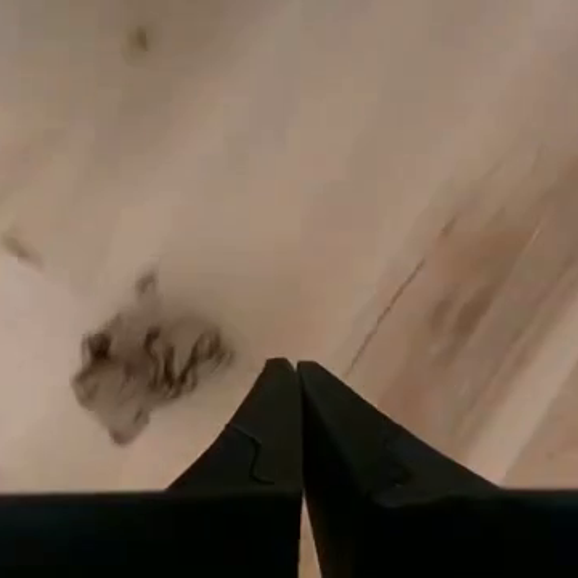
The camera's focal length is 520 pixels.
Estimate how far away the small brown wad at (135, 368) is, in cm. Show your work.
Actual span ≈ 5.6 cm
Endpoints: (92, 412), (190, 314)
Span in pixels = √((190 - 92)² + (412 - 314)²) = 139 px
Depth = focal length · actual span / span in pixels = 520 · 5.6 / 139 = 20.9 cm
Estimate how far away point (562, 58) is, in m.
0.209
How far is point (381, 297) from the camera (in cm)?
21.0
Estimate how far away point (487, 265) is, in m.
0.211
